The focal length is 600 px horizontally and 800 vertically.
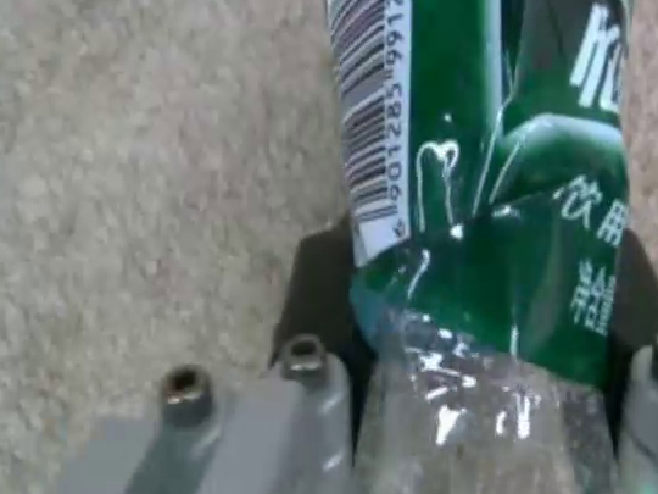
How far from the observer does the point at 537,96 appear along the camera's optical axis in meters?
0.09

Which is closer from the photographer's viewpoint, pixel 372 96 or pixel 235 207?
pixel 372 96

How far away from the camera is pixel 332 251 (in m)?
0.11

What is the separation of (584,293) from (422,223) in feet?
0.09

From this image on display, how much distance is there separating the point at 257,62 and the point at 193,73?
1.4cm

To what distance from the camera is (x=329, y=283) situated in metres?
0.11

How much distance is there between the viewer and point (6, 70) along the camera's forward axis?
132 mm

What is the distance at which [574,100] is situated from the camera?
0.09m

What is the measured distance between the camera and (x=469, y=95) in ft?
0.29

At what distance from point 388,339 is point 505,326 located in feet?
0.06

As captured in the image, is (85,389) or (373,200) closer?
(373,200)

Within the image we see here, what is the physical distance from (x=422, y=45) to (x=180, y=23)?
62 mm

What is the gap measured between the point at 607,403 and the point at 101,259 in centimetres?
10.2

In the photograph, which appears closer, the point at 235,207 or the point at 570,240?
the point at 570,240

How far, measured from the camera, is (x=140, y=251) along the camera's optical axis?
131 mm

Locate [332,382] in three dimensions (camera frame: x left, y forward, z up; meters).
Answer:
(-0.001, 0.090, -0.015)

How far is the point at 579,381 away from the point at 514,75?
37 millimetres

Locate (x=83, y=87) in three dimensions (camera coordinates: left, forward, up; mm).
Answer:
(51, 131, 25)

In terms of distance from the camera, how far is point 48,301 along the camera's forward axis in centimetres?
13.2

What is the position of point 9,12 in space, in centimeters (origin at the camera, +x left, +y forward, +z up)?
(6.6, 13.2, 3.7)

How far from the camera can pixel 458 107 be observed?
0.09 m
